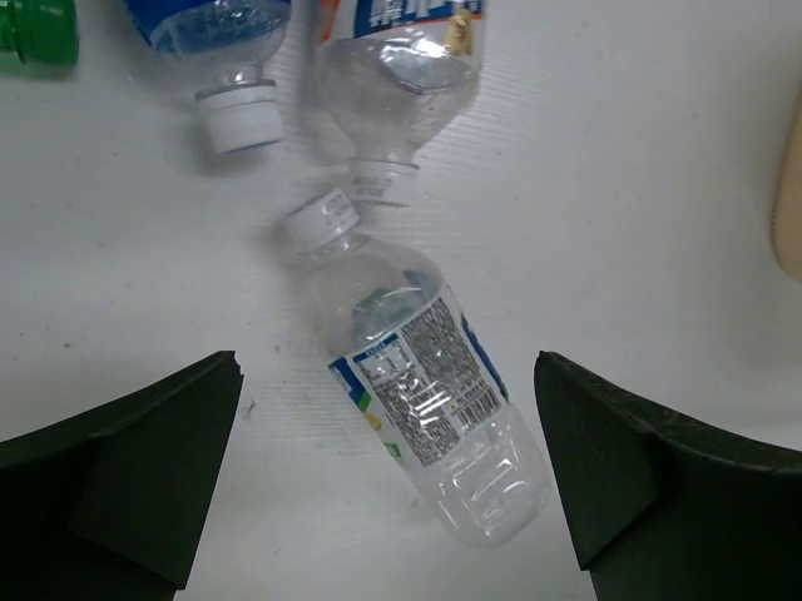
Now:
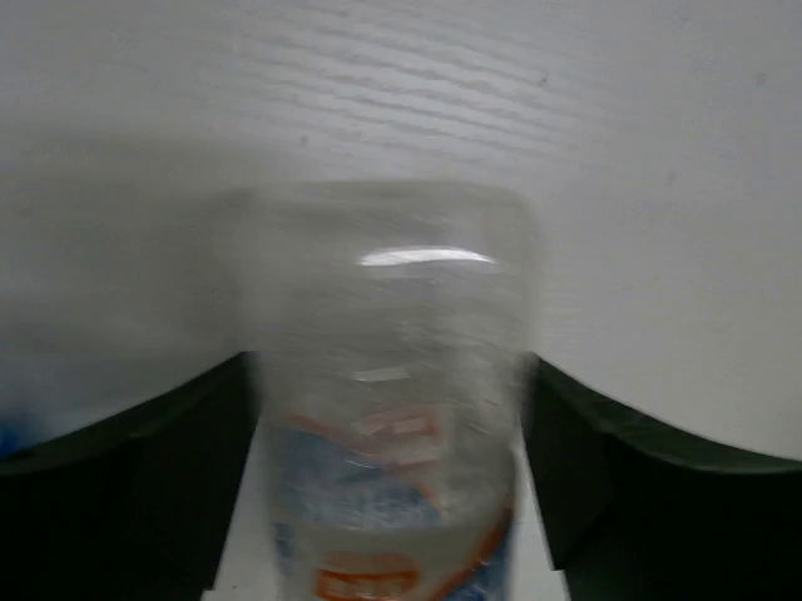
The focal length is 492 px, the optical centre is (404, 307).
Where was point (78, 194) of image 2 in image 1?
out of view
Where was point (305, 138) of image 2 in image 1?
out of view
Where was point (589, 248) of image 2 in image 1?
out of view
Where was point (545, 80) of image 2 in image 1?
out of view
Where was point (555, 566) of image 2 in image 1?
on the gripper
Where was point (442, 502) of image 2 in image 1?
out of view
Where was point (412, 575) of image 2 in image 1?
out of view
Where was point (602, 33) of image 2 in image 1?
out of view
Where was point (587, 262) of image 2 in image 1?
out of view
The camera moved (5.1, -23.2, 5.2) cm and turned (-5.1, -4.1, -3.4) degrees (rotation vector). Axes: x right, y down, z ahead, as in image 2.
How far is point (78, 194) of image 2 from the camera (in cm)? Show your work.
Match in image 1: out of view, so can't triangulate
Depth by eye ≈ 12.6 cm
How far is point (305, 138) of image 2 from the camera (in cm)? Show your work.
Match in image 1: out of view, so can't triangulate
Depth by eye ≈ 13.6 cm
